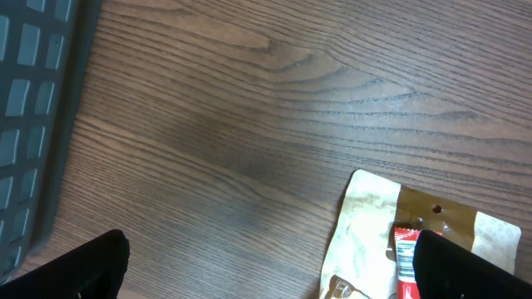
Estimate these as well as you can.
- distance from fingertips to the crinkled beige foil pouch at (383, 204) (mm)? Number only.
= 186
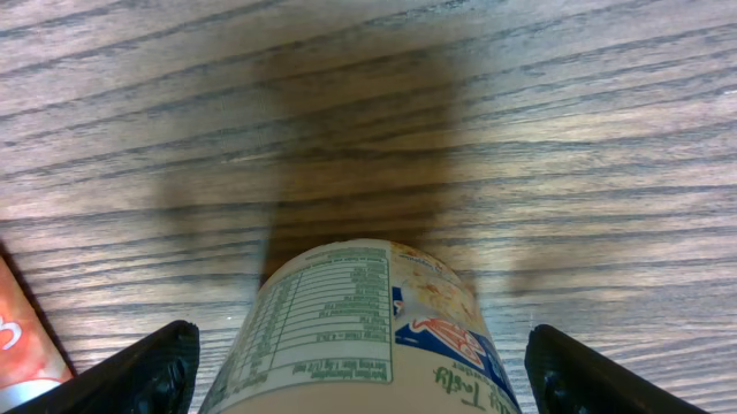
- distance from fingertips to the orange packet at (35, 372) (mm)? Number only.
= 100
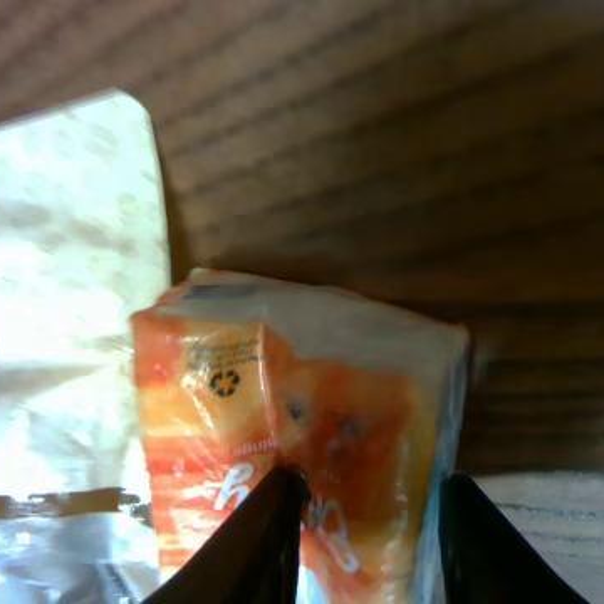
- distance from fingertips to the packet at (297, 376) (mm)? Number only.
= 29
